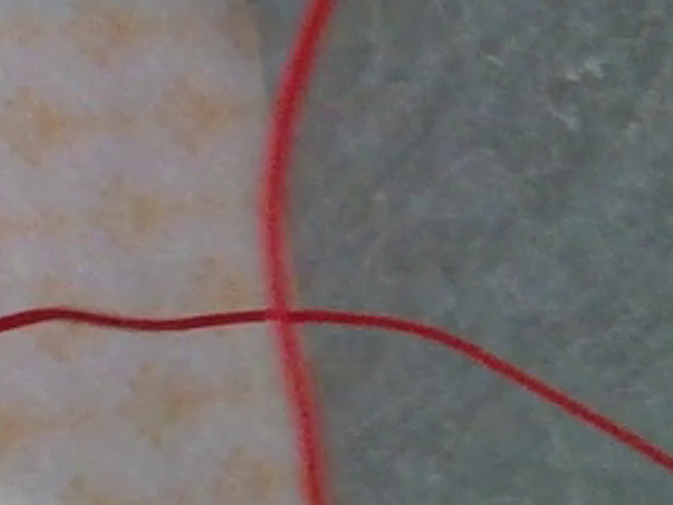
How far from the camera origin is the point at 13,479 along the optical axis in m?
0.616

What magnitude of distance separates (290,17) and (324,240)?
0.481 ft

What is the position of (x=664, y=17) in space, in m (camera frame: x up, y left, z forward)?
(0.085, -0.117, 0.366)

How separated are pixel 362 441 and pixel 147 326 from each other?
0.185 metres

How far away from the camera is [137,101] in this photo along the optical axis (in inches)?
27.41

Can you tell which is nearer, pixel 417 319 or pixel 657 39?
pixel 657 39

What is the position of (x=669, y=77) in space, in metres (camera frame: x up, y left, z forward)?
(0.063, -0.119, 0.367)

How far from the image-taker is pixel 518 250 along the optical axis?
0.449 metres

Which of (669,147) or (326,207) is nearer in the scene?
(669,147)

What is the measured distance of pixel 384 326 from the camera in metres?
0.558

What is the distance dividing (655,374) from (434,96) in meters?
0.179

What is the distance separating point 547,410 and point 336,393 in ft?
0.663

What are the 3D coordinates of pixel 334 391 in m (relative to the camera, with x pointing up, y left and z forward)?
(-0.091, 0.003, 0.621)

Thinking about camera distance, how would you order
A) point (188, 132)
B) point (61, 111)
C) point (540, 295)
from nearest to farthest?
1. point (540, 295)
2. point (61, 111)
3. point (188, 132)

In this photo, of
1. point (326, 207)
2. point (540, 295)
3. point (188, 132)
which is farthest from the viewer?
point (188, 132)

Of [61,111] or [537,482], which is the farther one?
[61,111]

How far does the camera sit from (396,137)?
1.726 feet

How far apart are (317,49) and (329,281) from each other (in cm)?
14.6

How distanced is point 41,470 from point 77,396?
58 millimetres

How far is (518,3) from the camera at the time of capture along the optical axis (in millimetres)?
432

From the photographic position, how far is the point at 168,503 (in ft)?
2.190

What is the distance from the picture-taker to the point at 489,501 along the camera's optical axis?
488 millimetres

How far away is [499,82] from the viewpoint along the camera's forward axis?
1.471ft
